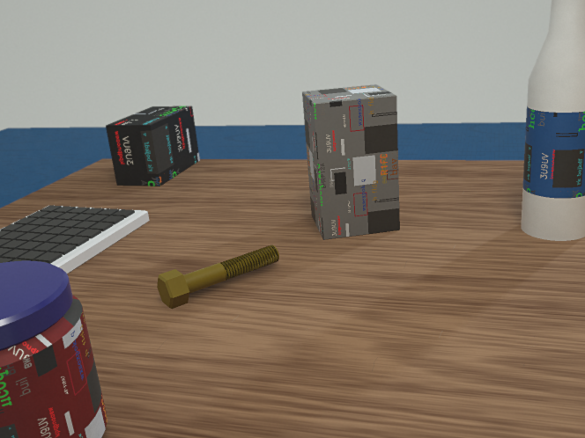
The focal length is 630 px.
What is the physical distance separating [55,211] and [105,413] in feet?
1.27

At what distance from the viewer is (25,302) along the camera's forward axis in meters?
0.31

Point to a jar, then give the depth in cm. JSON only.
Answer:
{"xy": [8, 358], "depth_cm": 29.5}

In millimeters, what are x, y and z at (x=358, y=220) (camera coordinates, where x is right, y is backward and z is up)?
(62, -596, -1)

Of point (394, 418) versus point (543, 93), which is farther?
point (543, 93)

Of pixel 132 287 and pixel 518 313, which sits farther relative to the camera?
pixel 132 287

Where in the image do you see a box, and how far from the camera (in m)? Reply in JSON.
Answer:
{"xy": [152, 145], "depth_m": 0.791}

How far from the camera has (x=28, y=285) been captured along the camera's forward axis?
0.33m

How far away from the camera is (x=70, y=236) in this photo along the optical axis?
0.62 meters

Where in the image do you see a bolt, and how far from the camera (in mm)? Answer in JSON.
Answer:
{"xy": [210, 276], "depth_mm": 508}

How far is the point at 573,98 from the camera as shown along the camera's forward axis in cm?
50.7

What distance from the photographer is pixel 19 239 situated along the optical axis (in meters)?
0.62

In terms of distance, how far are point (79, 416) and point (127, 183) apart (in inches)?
20.70

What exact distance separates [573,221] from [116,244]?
43.0cm

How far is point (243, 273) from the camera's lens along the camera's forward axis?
1.728 ft

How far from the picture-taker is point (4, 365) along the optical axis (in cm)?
29.3

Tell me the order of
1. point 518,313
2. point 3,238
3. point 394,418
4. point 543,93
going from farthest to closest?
point 3,238, point 543,93, point 518,313, point 394,418

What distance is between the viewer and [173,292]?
0.49m

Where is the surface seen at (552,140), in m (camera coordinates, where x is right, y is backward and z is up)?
(0.219, -0.524, 0.066)

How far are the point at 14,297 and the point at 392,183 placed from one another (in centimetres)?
36.5
